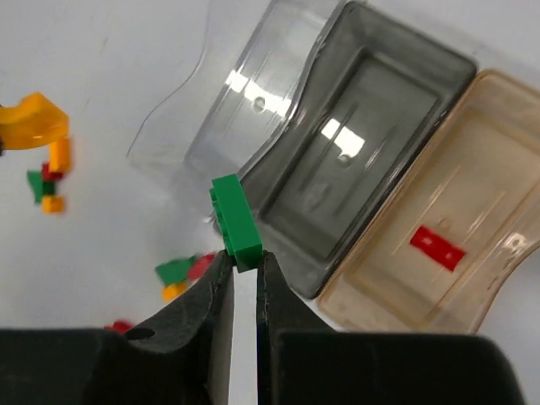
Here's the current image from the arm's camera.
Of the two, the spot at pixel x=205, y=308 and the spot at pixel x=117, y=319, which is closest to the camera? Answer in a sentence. The spot at pixel x=205, y=308 is nearer.
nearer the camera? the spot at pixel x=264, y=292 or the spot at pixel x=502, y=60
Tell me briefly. The spot at pixel x=264, y=292, by the look of it.
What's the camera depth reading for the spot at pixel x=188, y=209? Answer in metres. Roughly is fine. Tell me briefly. Depth: 0.33 m.
